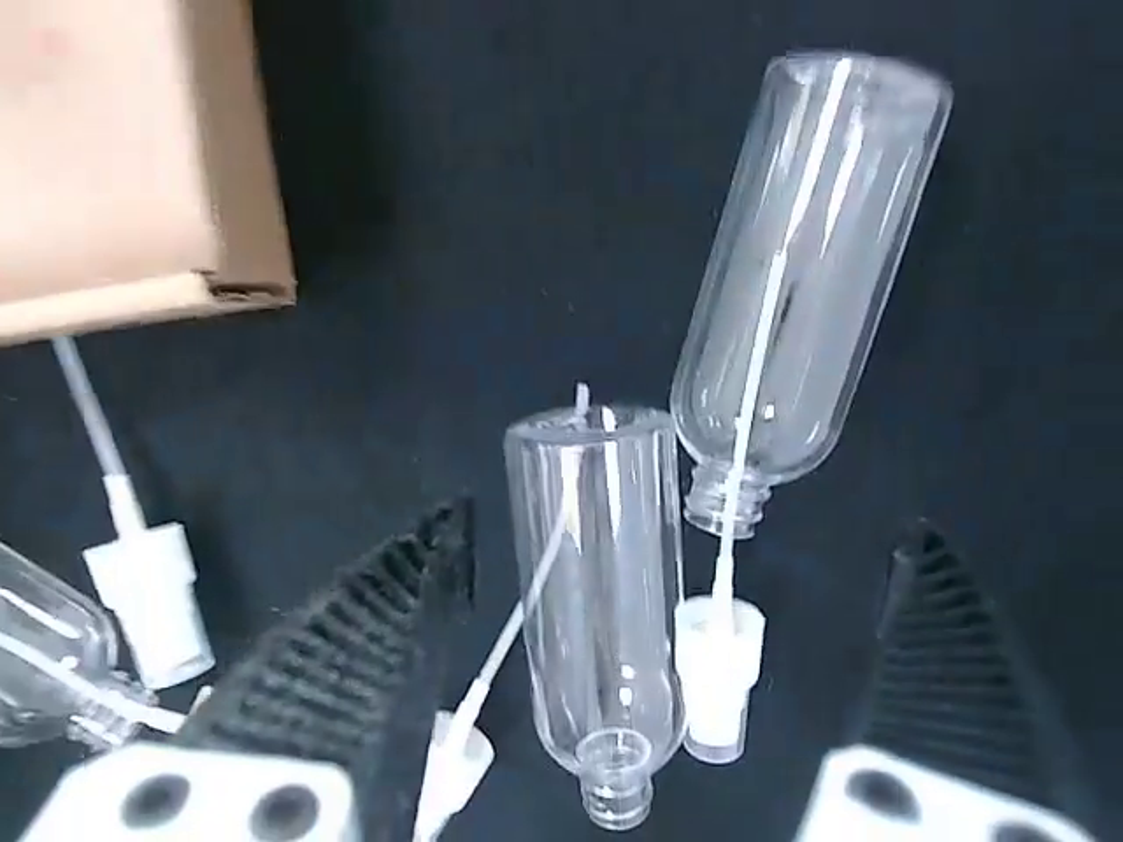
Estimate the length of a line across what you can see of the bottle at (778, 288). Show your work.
Real span: about 4.2 cm
Opposite edges: (709, 265), (877, 321)
Span in the image = sqrt((877 - 709)^2 + (321 - 265)^2) = 177 px
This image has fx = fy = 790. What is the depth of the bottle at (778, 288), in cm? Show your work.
Distance from the camera = focal length * real span / span in the image = 790 * 4.2 / 177 = 18.7 cm
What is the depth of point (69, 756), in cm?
24.3
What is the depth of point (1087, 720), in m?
0.23
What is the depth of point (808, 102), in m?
0.18
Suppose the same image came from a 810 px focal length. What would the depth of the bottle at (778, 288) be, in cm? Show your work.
Distance from the camera = focal length * real span / span in the image = 810 * 4.2 / 177 = 19.2 cm
